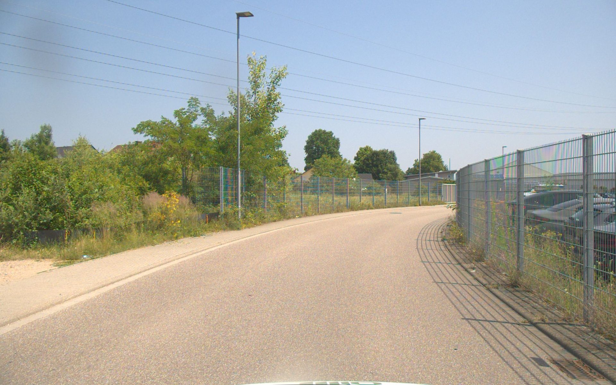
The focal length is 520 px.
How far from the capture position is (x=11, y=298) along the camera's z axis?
6.91 metres

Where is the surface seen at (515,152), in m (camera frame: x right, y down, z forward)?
(3.45, -0.60, 8.84)

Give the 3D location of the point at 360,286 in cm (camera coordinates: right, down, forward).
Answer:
(75, 148, 824)

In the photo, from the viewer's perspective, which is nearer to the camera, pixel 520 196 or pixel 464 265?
pixel 520 196

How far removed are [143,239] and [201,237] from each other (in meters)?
2.39

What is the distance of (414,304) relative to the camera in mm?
7063

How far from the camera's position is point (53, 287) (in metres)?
7.62

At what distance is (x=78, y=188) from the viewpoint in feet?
42.5

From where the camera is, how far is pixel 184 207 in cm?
1665

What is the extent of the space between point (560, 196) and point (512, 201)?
2.24 metres

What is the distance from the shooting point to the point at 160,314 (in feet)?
20.9

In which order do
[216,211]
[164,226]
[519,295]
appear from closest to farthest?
[519,295] < [164,226] < [216,211]

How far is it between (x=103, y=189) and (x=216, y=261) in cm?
602

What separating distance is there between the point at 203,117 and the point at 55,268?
38.3 feet

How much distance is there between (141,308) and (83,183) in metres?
8.98

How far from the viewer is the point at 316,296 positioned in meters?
7.44

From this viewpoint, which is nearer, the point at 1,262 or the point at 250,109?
the point at 1,262

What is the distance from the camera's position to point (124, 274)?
8.87 meters

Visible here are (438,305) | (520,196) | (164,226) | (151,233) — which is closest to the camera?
(438,305)

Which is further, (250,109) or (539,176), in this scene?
(250,109)

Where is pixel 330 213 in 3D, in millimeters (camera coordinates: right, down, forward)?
(1040, 1344, 30102)

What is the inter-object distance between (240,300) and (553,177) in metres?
4.58

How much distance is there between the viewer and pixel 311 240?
1527 cm
